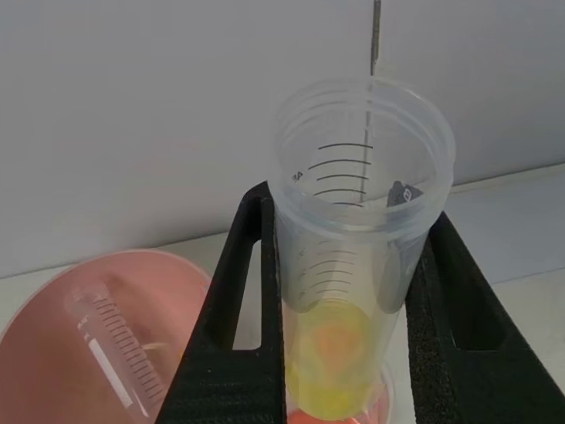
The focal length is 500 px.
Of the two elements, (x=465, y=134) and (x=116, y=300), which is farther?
(x=465, y=134)

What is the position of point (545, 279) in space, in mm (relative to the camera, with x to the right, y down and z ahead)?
(218, 55, 404)

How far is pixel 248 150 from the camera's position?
405 mm

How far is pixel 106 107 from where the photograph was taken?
0.351 meters

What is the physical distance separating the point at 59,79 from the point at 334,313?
0.291 meters

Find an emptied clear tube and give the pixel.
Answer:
(113,360)

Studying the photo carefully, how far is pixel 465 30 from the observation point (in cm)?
36.7

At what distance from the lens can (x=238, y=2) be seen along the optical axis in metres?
0.319

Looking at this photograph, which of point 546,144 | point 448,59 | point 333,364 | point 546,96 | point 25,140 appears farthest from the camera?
point 546,144

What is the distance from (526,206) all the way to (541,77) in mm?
117

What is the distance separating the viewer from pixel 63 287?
1.164 feet

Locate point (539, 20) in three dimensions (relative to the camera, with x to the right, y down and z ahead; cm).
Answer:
(19.7, -14.6, 37.4)

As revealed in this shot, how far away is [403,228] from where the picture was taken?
0.090 m

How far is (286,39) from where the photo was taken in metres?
0.344

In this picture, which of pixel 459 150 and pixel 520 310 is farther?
pixel 459 150

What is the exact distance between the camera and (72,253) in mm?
445

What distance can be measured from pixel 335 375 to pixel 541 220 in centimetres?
38.7

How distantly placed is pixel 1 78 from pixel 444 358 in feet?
1.103
